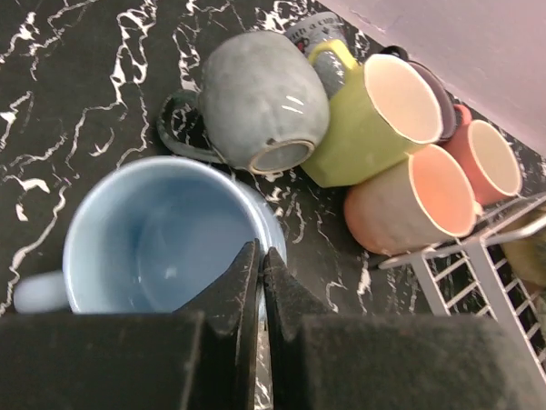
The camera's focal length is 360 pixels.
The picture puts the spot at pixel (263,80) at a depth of twenty-four centimetres.
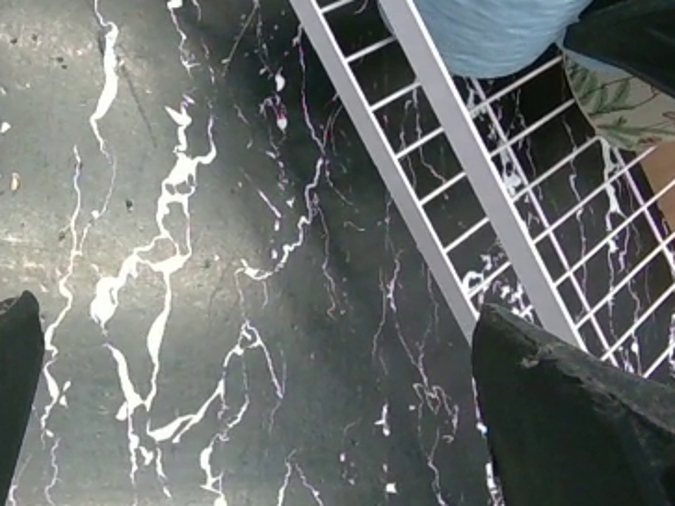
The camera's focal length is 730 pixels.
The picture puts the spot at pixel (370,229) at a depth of forty centimetres.
